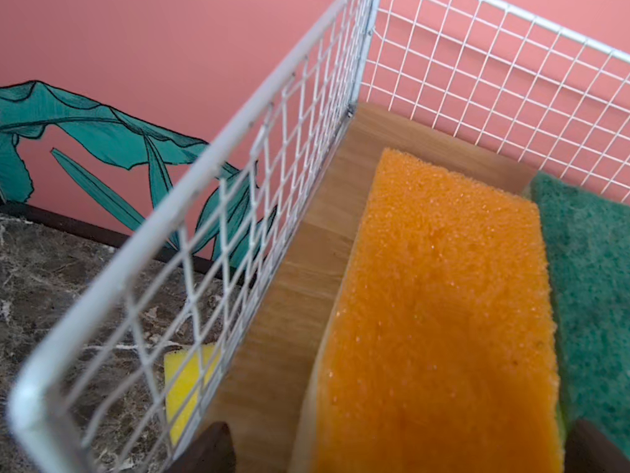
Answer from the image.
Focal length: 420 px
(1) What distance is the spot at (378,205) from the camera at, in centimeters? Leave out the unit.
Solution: 14.3
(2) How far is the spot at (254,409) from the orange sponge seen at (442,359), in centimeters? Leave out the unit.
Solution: 5.1
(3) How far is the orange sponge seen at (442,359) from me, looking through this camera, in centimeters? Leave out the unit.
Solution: 11.0
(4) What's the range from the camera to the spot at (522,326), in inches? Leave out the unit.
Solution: 4.7
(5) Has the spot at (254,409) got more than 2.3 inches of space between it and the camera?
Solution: Yes.
